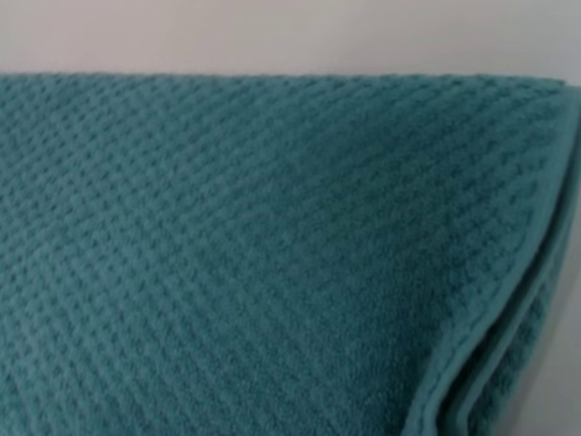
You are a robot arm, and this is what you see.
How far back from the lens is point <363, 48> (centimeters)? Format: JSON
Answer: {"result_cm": 21.8}
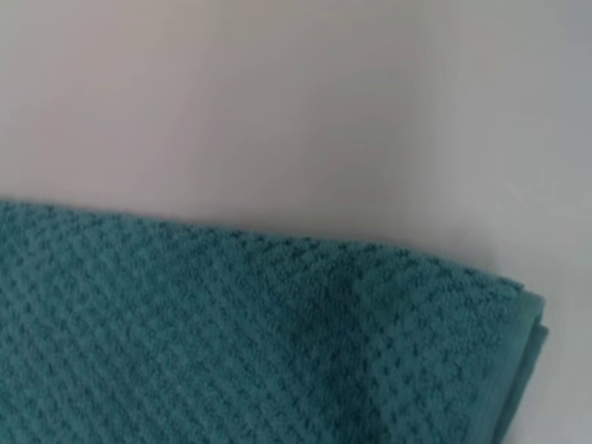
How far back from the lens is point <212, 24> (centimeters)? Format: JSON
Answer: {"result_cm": 26.5}
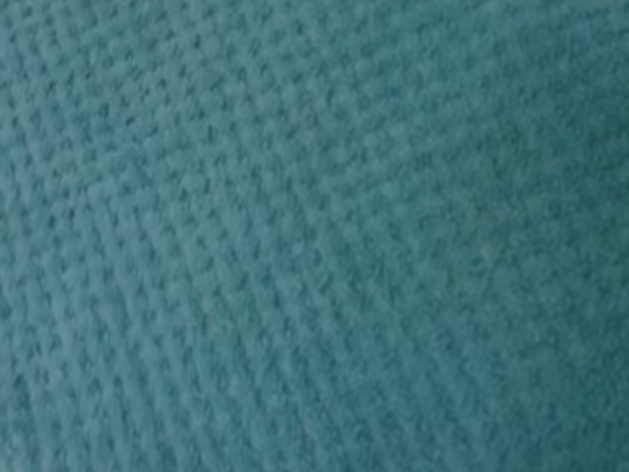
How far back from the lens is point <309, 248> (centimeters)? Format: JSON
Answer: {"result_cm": 24.1}
